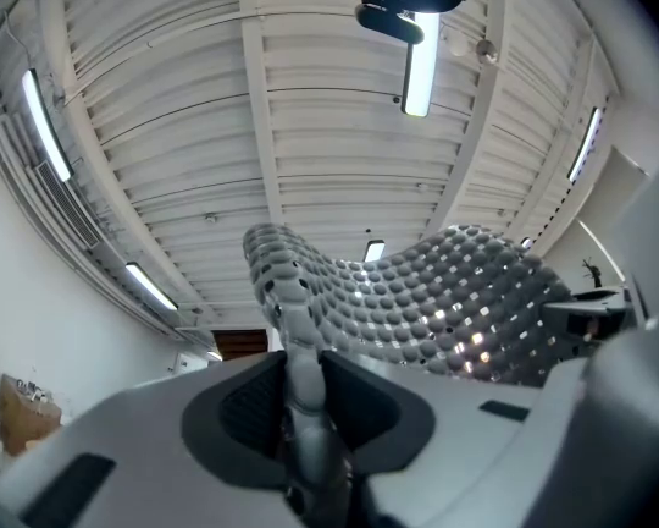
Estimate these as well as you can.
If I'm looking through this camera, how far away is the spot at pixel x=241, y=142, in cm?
122.6 centimeters.
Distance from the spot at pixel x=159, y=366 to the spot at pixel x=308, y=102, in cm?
547.8 centimeters.
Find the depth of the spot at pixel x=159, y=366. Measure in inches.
112.2 inches.
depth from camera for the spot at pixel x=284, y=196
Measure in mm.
1694 millimeters.
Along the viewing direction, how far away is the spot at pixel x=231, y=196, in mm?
1565 millimeters.
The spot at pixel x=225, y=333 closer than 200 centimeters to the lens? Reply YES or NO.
NO.
